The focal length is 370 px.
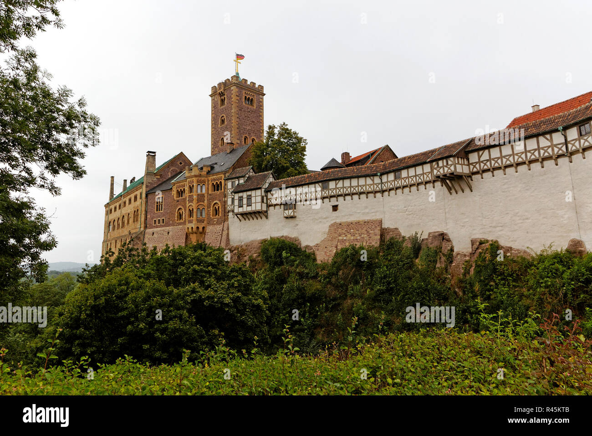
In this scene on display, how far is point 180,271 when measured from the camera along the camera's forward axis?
22.1 metres

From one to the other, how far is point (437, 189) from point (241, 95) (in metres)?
37.8

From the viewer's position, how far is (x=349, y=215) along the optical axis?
3012cm

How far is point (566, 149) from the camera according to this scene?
18609 millimetres

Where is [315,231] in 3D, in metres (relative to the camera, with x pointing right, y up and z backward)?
(1.70, -1.18, -32.09)

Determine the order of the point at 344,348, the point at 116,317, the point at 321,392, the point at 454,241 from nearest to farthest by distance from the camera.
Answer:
1. the point at 321,392
2. the point at 344,348
3. the point at 116,317
4. the point at 454,241

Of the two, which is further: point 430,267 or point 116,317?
point 430,267

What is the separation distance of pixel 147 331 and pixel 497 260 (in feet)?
61.0

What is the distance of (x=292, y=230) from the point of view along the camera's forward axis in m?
33.7

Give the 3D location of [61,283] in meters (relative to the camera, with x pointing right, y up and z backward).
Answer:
(-44.08, -12.38, -68.94)

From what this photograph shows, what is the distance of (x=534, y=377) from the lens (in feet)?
19.7

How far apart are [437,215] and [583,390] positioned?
66.7ft

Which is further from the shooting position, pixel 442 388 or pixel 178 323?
pixel 178 323

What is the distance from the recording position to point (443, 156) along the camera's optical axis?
23.3m

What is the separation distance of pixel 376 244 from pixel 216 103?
39.0 metres

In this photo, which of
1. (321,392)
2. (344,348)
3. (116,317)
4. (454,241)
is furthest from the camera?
(454,241)

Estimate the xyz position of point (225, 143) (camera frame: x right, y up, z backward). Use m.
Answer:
(-10.08, 10.53, -52.16)

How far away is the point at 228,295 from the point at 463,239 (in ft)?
49.4

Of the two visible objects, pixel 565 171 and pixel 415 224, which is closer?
pixel 565 171

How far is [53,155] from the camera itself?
38.5 ft

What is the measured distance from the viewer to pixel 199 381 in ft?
22.4

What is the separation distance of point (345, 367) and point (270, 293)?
828 inches

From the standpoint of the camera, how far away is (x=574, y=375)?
6.03m
